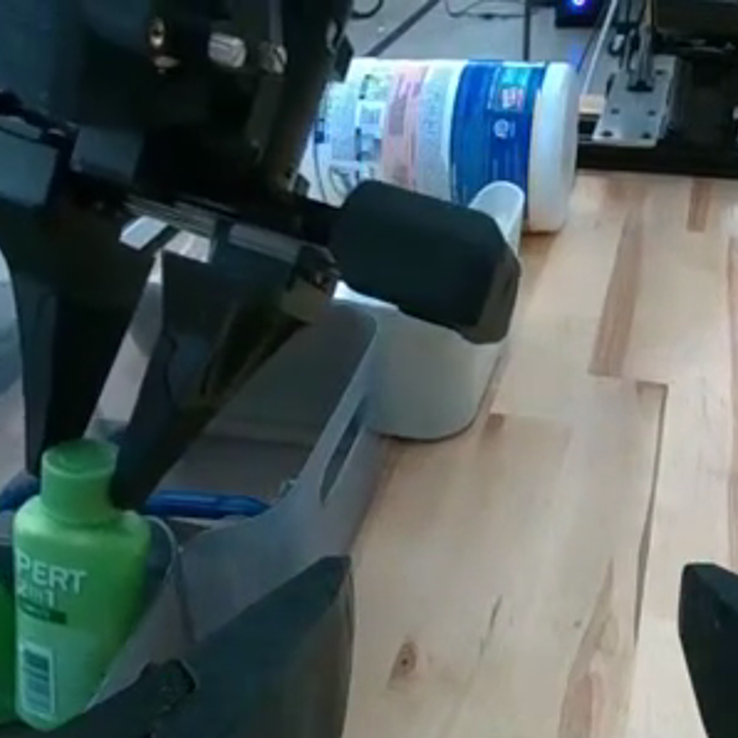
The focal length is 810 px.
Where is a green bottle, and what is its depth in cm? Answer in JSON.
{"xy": [82, 541], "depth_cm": 21.9}
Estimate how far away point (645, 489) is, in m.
0.36
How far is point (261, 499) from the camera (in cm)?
36.6
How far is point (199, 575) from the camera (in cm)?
25.0
